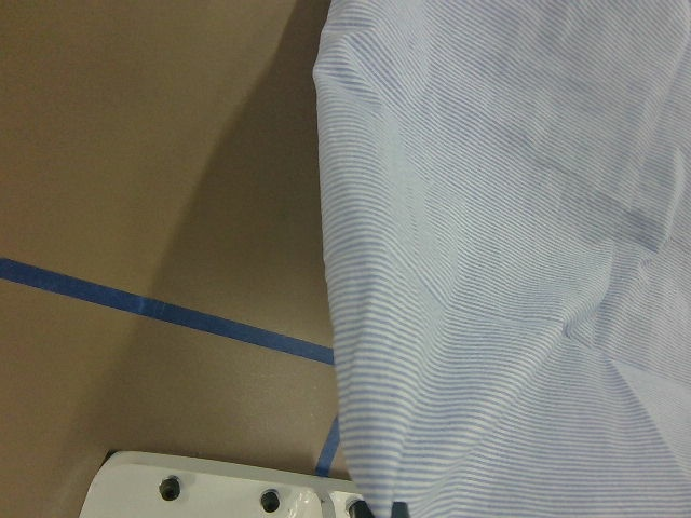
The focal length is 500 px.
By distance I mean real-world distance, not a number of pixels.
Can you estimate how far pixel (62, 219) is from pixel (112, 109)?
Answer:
5.9 cm
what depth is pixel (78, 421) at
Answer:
26.6 cm
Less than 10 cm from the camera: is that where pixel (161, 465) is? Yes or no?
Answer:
No
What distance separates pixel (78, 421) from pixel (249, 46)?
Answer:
21.5 cm
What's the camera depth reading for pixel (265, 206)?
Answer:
27.4 cm
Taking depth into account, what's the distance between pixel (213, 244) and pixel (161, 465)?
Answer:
12.1 cm
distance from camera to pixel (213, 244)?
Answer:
26.9 cm
